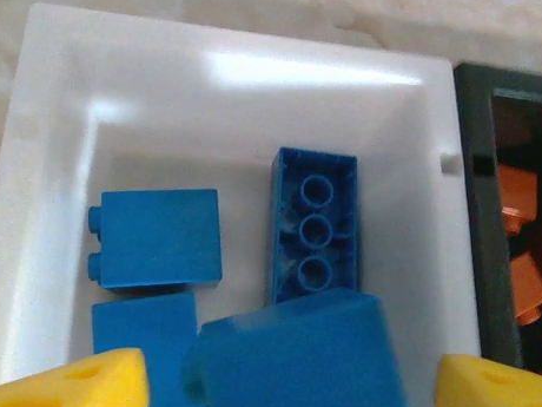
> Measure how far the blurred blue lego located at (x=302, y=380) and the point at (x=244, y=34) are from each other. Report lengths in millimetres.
98 mm
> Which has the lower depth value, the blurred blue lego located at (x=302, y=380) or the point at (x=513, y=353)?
the blurred blue lego located at (x=302, y=380)
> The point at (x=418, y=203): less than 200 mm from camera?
yes
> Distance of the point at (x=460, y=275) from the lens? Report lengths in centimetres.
12.2 cm
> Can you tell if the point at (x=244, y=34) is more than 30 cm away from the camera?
no
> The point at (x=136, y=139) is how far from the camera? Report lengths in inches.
7.2 in
